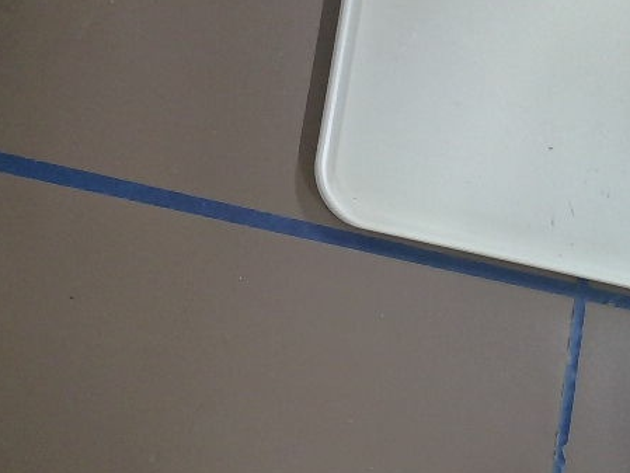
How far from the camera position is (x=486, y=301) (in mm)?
411

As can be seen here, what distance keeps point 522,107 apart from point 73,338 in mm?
307

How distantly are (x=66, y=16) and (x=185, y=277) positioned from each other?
146mm

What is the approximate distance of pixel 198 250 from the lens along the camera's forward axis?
0.348 metres

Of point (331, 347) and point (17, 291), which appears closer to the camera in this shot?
point (17, 291)

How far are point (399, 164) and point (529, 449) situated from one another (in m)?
0.199

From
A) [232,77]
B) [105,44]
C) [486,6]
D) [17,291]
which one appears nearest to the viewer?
[17,291]

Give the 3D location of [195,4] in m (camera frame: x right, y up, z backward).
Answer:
(-0.065, 0.125, -0.360)

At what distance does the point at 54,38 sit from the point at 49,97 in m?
0.030

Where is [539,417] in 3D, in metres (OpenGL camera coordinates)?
(0.143, -0.116, -0.418)

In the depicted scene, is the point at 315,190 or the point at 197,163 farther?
the point at 315,190

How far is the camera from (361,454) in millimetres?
372

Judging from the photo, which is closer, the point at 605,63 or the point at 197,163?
the point at 197,163

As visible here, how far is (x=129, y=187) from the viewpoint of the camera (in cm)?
33.8

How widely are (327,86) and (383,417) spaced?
7.65 inches

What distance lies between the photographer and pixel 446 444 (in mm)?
393

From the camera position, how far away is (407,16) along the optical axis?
0.405 meters

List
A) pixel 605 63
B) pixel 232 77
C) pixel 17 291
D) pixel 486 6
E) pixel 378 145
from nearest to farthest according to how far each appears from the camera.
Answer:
pixel 17 291 < pixel 232 77 < pixel 378 145 < pixel 486 6 < pixel 605 63

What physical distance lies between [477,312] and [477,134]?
0.111m

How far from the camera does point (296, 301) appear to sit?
36.6 cm

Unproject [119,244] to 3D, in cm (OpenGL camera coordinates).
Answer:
(-10.1, -0.4, -33.4)

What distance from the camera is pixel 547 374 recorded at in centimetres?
42.3

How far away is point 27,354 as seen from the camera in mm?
313
